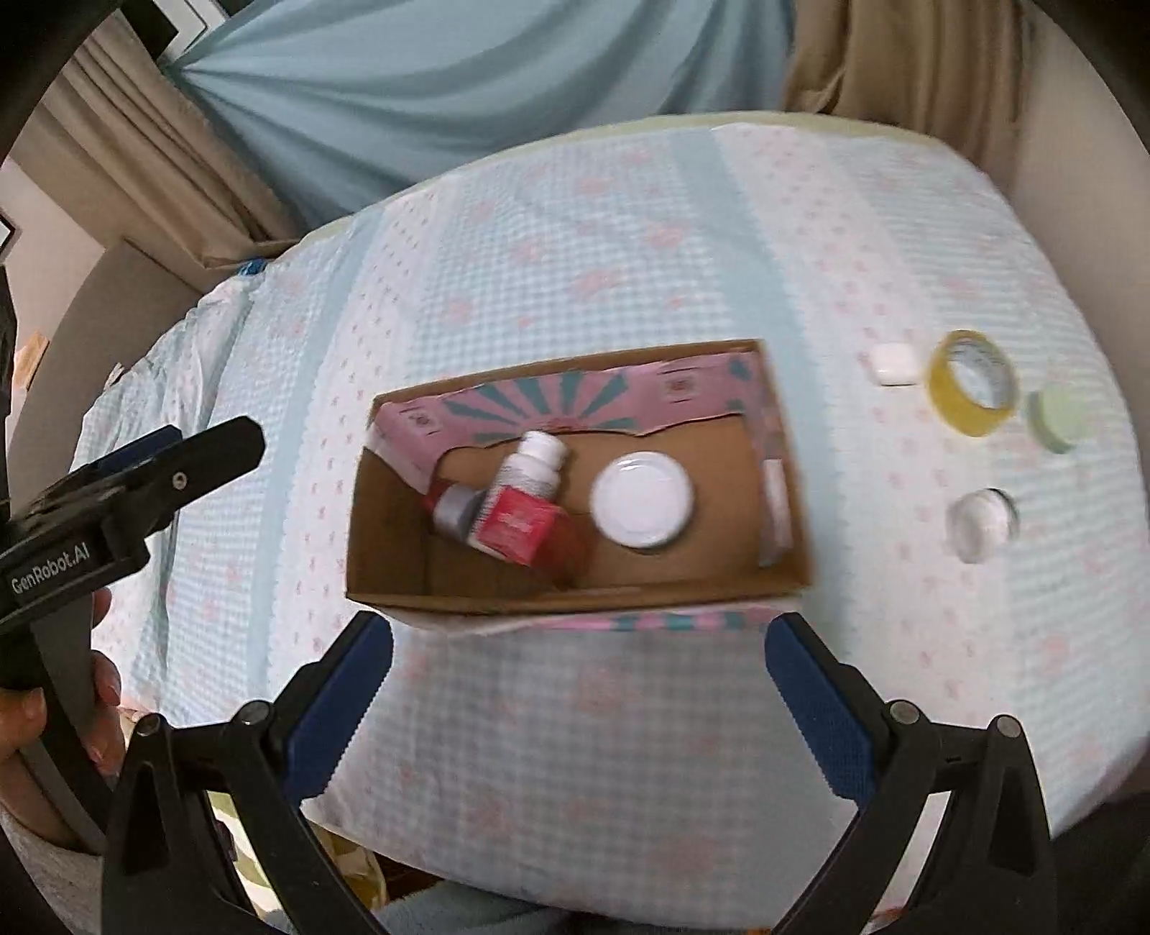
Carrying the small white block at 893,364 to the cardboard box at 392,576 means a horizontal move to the left in the frame.
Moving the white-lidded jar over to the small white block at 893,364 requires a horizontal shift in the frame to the right.
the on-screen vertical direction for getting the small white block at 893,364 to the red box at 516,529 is down
